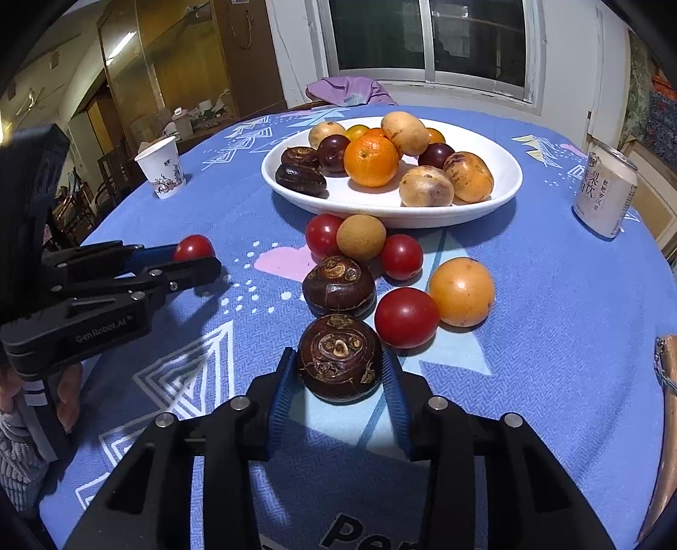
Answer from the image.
Operator: I want to know how far the spot at <460, 90> is from the camera. I need it in centimeters. Just the number.
Robot: 89.4
Operator: I want to know how far the spot at <161, 474> is from the camera. I need it in centimeters. Just the number.
Robot: 4.1
Operator: I want to know how far the spot at <545, 412> is from the camera. I need it in centimeters. Just the number.
Robot: 9.1
Operator: I want to know how far the spot at <312, 67> is from the camera. I need it in centimeters. Just the number.
Robot: 101.5
